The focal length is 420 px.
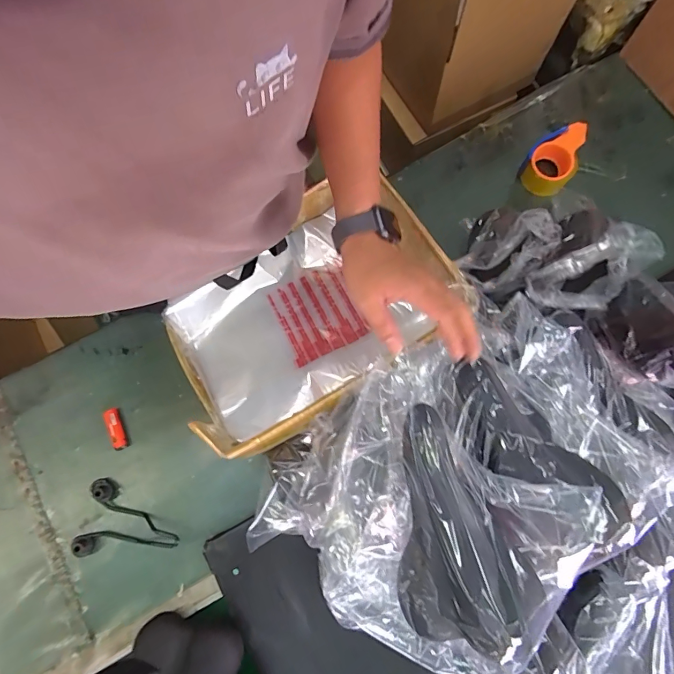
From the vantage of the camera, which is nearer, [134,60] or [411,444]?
[134,60]

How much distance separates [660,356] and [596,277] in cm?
15.3

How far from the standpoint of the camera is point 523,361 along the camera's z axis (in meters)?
0.538

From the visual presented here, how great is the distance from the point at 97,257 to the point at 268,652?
25.34 inches

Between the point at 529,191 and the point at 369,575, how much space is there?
2.420 feet

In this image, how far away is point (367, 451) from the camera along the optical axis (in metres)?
0.524

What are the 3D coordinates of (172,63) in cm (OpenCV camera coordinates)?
(-8.4, -13.9, 21.3)

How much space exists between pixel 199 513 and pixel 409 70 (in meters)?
0.984

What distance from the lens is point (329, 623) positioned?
65.6cm

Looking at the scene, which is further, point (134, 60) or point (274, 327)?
point (274, 327)

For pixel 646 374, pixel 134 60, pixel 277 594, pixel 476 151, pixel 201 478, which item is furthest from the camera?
pixel 476 151

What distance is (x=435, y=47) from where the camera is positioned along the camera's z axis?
31.74 inches

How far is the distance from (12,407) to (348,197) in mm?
740

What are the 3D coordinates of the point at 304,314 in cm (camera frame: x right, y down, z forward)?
(-5.8, -3.9, 73.2)

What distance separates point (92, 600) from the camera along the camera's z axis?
69.2 cm

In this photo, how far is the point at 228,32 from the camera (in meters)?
0.222

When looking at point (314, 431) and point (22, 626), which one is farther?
point (22, 626)

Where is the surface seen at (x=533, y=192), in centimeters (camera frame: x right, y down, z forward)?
(38.2, -28.0, 81.0)

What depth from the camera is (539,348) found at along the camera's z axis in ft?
1.749

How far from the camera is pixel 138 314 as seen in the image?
2.569 ft

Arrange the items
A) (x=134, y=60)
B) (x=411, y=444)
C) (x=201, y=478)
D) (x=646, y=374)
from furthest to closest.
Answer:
(x=201, y=478) > (x=646, y=374) > (x=411, y=444) > (x=134, y=60)

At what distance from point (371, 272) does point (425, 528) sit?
0.280 meters

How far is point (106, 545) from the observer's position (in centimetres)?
71.1
